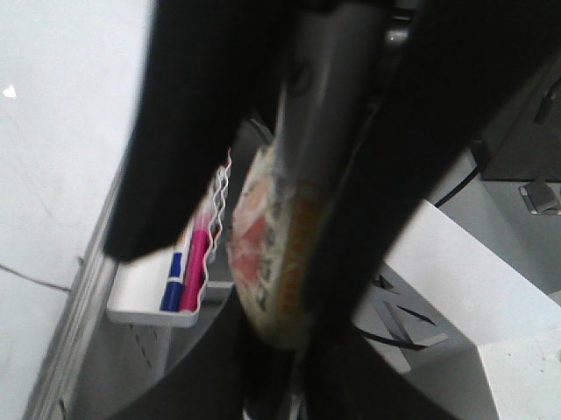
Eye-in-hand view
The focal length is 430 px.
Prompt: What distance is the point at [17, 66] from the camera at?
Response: 259 mm.

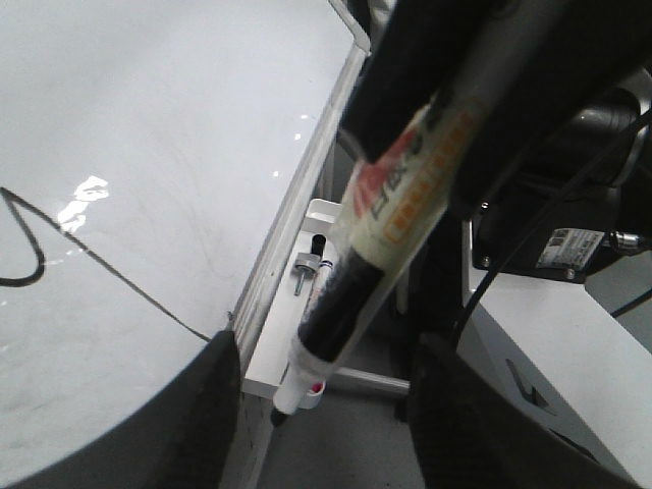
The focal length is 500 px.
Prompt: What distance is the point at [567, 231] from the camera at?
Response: 407 mm.

